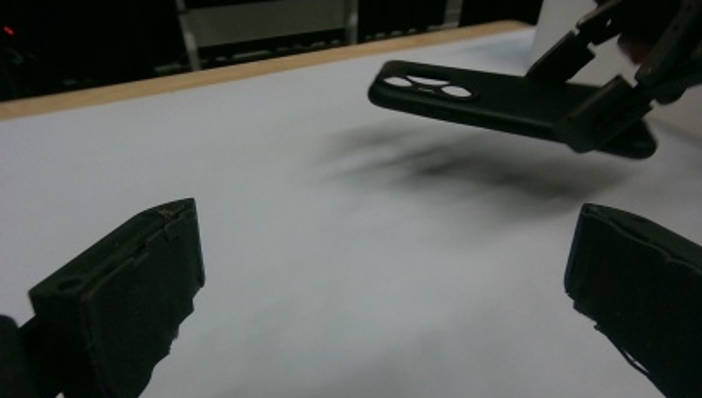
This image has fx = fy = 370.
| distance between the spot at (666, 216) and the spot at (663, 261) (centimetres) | 24.0 |
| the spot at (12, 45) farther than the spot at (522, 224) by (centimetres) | 121.8 |
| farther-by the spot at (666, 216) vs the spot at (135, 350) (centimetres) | 18.3 |
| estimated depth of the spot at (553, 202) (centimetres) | 25.6 |
